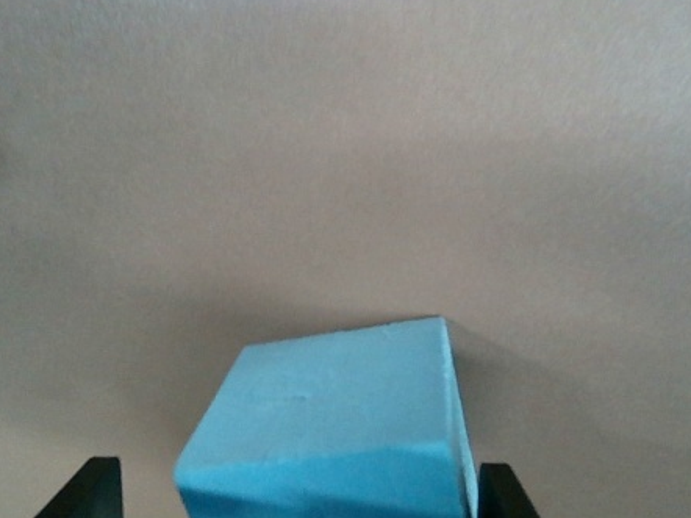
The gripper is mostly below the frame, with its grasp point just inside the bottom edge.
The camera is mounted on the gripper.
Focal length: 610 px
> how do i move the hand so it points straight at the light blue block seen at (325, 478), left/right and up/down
Right 8 millimeters and up 22 millimeters
